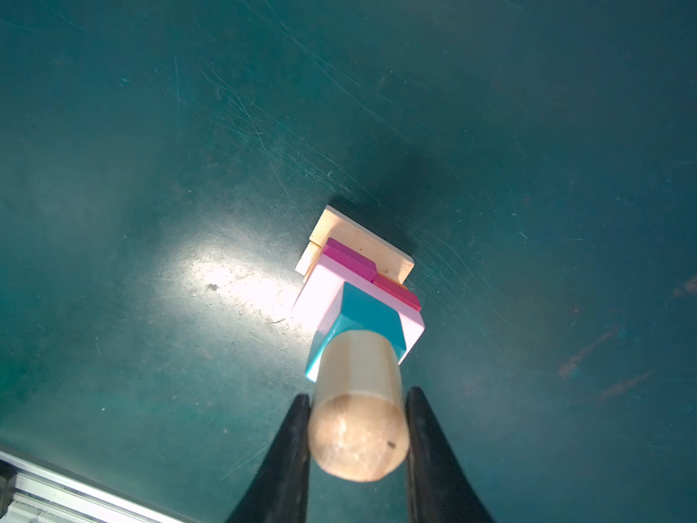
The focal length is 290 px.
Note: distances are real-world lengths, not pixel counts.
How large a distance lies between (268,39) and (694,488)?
1.679ft

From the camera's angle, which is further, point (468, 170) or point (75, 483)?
point (75, 483)

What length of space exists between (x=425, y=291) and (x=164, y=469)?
0.31m

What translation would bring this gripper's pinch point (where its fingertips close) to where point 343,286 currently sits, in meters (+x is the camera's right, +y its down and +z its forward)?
(-0.001, -0.034, 0.034)

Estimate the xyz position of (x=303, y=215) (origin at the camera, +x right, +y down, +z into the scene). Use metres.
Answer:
(-0.033, -0.033, 0.219)

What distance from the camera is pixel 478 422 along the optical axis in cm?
27.6

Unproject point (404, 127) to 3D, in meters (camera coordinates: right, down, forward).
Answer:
(0.039, -0.086, 0.195)

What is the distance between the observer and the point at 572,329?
0.24m

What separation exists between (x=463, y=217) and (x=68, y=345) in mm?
353

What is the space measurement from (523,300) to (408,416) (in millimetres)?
192

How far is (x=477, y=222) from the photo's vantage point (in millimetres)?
215

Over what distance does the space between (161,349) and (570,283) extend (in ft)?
1.12

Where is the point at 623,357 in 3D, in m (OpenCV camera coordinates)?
(0.226, 0.073, 0.248)

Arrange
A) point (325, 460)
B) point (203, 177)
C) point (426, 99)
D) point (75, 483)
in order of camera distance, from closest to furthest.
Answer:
point (325, 460), point (426, 99), point (203, 177), point (75, 483)

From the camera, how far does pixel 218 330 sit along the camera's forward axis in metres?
0.26

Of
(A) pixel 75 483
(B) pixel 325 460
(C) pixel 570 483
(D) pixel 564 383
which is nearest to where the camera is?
(B) pixel 325 460

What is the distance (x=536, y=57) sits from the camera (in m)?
0.18

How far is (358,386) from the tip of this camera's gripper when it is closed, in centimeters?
1.8

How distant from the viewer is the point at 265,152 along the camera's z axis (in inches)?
8.04

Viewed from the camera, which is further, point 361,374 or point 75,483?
point 75,483

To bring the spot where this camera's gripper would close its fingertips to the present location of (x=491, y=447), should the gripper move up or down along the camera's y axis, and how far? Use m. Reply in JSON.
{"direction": "down", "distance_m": 0.116}

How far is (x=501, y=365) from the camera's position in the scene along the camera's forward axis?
0.26 metres

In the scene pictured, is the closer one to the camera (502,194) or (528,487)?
(502,194)

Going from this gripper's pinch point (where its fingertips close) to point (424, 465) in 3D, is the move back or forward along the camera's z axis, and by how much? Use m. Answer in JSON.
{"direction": "back", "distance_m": 0.028}

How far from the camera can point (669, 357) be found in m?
0.25

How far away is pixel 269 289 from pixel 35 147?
19.5 centimetres

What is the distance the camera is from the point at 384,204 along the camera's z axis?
21.3 centimetres
